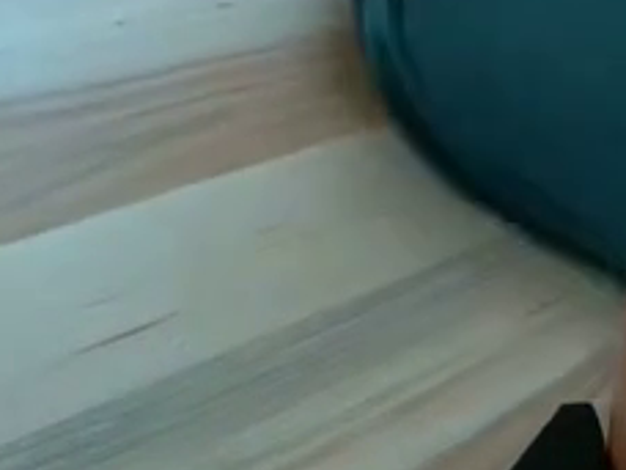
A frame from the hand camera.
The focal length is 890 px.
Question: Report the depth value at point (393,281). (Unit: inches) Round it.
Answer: About 10 in.

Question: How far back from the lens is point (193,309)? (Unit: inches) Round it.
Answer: About 10 in.

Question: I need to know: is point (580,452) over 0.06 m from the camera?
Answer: Yes.

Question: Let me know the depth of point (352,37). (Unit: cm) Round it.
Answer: About 26 cm.

